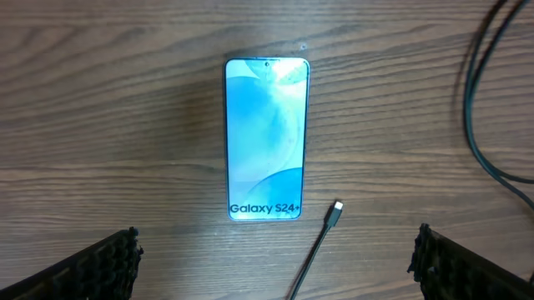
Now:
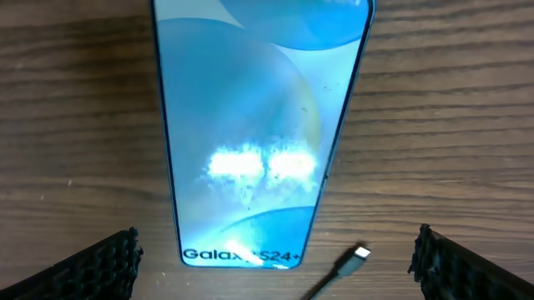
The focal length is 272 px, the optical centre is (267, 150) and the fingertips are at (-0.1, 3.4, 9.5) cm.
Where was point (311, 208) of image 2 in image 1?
[300, 169]
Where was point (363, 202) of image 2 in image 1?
[331, 168]
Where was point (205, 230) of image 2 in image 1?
[243, 189]
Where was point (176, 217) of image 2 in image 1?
[228, 179]
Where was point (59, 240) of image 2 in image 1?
[160, 205]
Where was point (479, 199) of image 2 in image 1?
[398, 163]
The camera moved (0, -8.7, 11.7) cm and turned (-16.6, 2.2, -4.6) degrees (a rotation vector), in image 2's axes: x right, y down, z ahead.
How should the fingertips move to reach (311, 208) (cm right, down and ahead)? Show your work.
Same point in image 1: (300, 169)
Lens distortion: small
Corrected for the turn = (300, 169) rotated by (16.6, -2.2, 4.6) degrees = (292, 92)
Disparity in y = 92 − 208 = -116 px
Pixels from centre = 92 − 150 = -58 px
Depth = (focal length × move down − pixels from centre × move ahead) / disparity = (272 × (-8.7) − (-58) × 11.7) / (-116) = (-2366.4 − (-678.6)) / (-116) = -1687.8 / (-116) = 14.5 cm
Right of the camera = (x − centre x) × depth / focal length = (311 − 267) × 14.5 / 272 = 2.3 cm
Down from the camera = (y − centre y) × depth / focal length = (208 − 150) × 14.5 / 272 = 3.1 cm
Offset = (right, down, depth) − fingertips = (2.3, 3.1, 14.5) − (-0.1, 3.4, 9.5) = (2.4, -0.3, 5.0) cm
Between the fingers? no
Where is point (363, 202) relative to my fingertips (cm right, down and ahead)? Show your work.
Same point in image 1: (331, 168)
Lens distortion: small
Corrected for the turn = (331, 168) rotated by (16.6, -2.2, 4.6) degrees = (323, 93)
Disparity in y = 93 − 202 = -109 px
Pixels from centre = 93 − 150 = -57 px
Depth = (focal length × move down − pixels from centre × move ahead) / disparity = (272 × (-8.7) − (-57) × 11.7) / (-109) = (-2366.4 − (-666.9)) / (-109) = -1699.5 / (-109) = 15.6 cm
Right of the camera = (x − centre x) × depth / focal length = (363 − 267) × 15.6 / 272 = 5.5 cm
Down from the camera = (y − centre y) × depth / focal length = (202 − 150) × 15.6 / 272 = 3.0 cm
Offset = (right, down, depth) − fingertips = (5.5, 3.0, 15.6) − (-0.1, 3.4, 9.5) = (5.6, -0.4, 6.1) cm
Between the fingers? no
